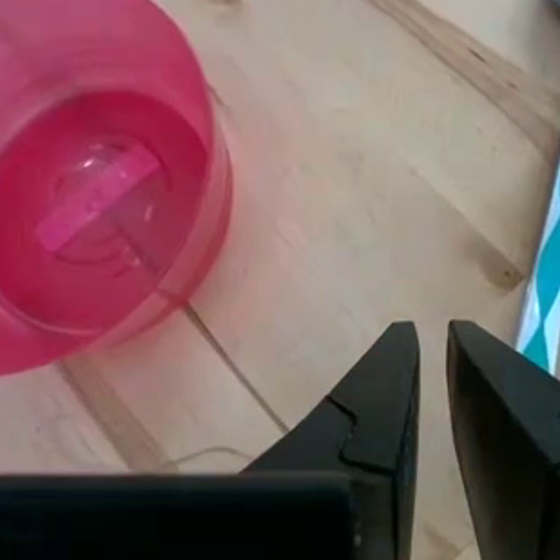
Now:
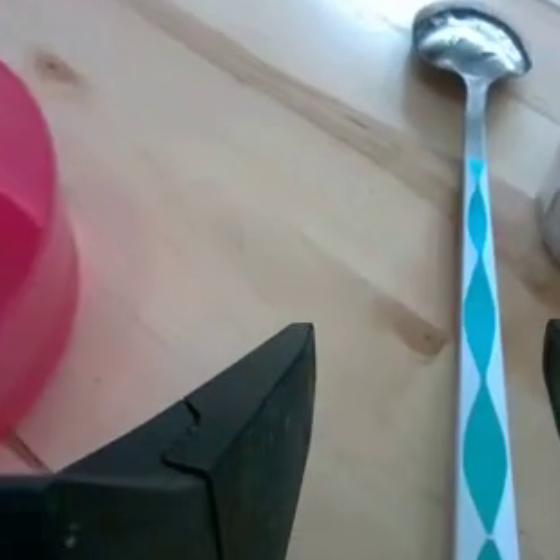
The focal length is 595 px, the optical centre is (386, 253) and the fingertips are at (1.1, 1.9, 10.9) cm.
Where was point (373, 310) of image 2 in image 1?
[463, 243]
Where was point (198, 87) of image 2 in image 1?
[337, 13]
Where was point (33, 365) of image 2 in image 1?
[204, 258]
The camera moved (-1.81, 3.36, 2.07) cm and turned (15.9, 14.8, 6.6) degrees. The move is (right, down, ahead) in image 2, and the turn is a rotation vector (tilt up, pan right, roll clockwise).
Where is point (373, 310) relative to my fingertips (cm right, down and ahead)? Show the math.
Same point in image 1: (463, 243)
Lens distortion: small
Without the rotation = (463, 243) rotated by (-15.9, -14.8, -6.6) degrees = (316, 412)
Parallax in y = 412 − 310 = 102 px
Pixels from centre = 412 − 253 = 159 px
Depth = (focal length × move down − pixels from centre × move ahead) ÷ parallax = (595 × 3.36 − 159 × 2.07) ÷ 102 = (1999.2 − 329.13) ÷ 102 = 1670.07 ÷ 102 = 16.4 cm
Right of the camera = (x − centre x) × depth ÷ focal length = (373 − 386) × 16.4 ÷ 595 = -0.4 cm
Down from the camera = (y − centre y) × depth ÷ focal length = (310 − 253) × 16.4 ÷ 595 = 1.6 cm
Offset = (right, down, depth) − fingertips = (-0.4, 1.6, 16.4) − (1.1, 1.9, 10.9) = (-1.5, -0.3, 5.5) cm
Would closing now pinch that exact spot? no
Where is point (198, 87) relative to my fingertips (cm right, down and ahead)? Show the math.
Same point in image 1: (337, 13)
Lens distortion: small
Without the rotation = (337, 13) rotated by (-15.9, -14.8, -6.6) degrees = (165, 198)
Parallax in y = 198 − 87 = 111 px
Pixels from centre = 198 − 253 = -55 px
Depth = (focal length × move down − pixels from centre × move ahead) ÷ parallax = (595 × 3.36 − (-55) × 2.07) ÷ 111 = (1999.2 − (-113.85)) ÷ 111 = 2113.05 ÷ 111 = 19.0 cm
Right of the camera = (x − centre x) × depth ÷ focal length = (198 − 386) × 19.0 ÷ 595 = -6.0 cm
Down from the camera = (y − centre y) × depth ÷ focal length = (87 − 253) × 19.0 ÷ 595 = -5.3 cm
Offset = (right, down, depth) − fingertips = (-6.0, -5.3, 19.0) − (1.1, 1.9, 10.9) = (-7.1, -7.2, 8.1) cm
Would closing now pinch that exact spot? no
